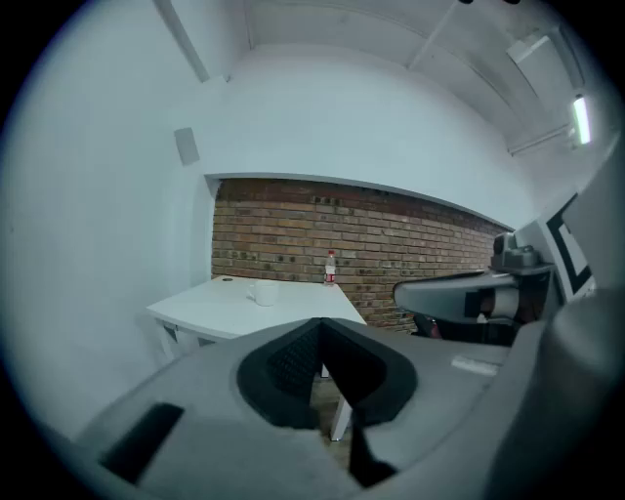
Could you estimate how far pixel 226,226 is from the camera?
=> Its depth is about 36.9 inches.
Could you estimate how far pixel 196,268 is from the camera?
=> Its depth is about 31.4 inches.
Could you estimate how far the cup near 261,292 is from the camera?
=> Its depth is about 22.0 inches.
